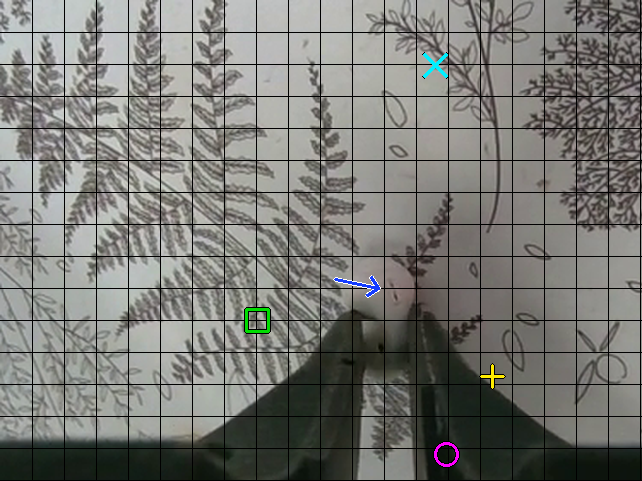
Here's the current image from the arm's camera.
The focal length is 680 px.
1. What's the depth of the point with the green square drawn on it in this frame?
roughly 7.0 inches
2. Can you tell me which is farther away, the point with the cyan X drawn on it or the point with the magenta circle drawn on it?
the point with the cyan X drawn on it
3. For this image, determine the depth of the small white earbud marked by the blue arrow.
roughly 6.0 inches
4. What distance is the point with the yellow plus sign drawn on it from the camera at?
roughly 5.9 inches
